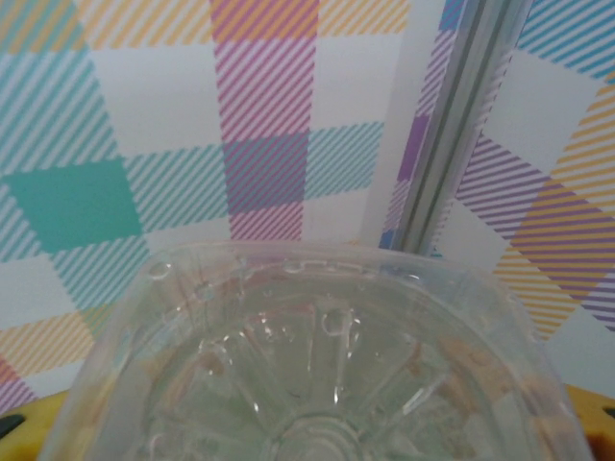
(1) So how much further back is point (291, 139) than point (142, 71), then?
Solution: 93 mm.
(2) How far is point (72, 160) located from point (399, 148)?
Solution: 331 mm.
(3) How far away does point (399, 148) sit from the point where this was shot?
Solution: 440 mm.
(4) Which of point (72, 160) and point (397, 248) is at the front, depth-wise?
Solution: Point (72, 160).
